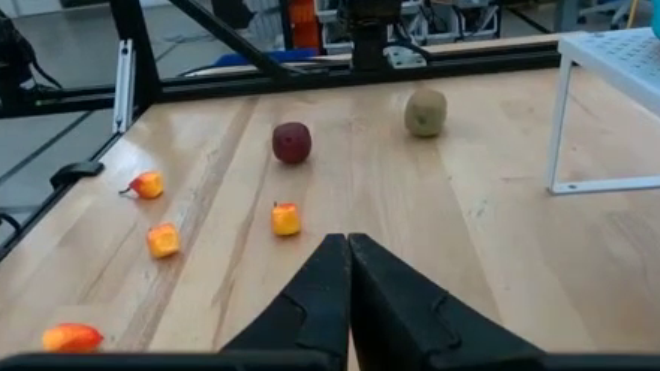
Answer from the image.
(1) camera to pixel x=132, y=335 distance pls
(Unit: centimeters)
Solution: 33 centimeters
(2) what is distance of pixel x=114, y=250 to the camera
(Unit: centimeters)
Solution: 43 centimeters
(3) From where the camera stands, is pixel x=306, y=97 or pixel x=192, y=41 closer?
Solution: pixel x=306, y=97
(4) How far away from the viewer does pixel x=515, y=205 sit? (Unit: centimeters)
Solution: 43 centimeters
